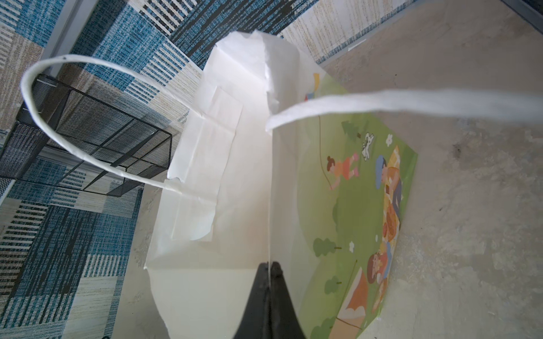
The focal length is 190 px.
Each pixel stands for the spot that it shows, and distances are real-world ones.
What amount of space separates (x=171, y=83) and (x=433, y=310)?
66.8 cm

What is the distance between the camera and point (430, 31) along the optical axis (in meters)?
0.348

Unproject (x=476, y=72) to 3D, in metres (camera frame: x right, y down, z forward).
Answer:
(0.315, -0.134, 0.288)

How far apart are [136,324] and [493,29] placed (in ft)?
3.301

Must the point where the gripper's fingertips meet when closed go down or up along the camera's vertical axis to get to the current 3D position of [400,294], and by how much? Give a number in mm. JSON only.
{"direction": "down", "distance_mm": 109}

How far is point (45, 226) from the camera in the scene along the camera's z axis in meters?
0.631

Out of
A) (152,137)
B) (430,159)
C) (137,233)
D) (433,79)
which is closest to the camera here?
(430,159)

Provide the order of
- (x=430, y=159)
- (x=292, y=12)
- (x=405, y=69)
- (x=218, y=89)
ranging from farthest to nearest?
1. (x=292, y=12)
2. (x=405, y=69)
3. (x=430, y=159)
4. (x=218, y=89)

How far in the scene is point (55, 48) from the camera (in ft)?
1.234

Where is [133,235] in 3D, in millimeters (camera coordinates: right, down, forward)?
(-584, 274, 827)

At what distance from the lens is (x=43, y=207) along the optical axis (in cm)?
64.0

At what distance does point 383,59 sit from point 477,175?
25.4cm

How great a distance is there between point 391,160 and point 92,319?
98.9 cm

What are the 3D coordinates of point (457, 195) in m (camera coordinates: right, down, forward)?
(0.253, 0.034, 0.255)

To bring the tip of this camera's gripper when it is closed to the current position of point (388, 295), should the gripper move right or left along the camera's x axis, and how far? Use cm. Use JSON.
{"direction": "right", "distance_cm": 16.5}

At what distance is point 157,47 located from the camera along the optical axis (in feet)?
1.447

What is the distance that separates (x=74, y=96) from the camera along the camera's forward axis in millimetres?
465

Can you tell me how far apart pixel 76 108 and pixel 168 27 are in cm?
39.0

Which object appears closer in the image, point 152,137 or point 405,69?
point 405,69

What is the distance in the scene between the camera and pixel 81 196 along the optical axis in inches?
28.58

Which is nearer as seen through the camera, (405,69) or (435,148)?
(435,148)

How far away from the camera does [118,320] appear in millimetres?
625

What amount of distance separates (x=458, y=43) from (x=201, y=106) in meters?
0.422

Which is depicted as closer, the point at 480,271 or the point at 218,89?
the point at 218,89

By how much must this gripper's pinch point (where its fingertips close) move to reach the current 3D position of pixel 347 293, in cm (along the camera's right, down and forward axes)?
(7.4, 6.0, 8.6)

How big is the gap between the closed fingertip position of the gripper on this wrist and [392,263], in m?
0.260

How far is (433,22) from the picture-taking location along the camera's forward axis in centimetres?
34.9
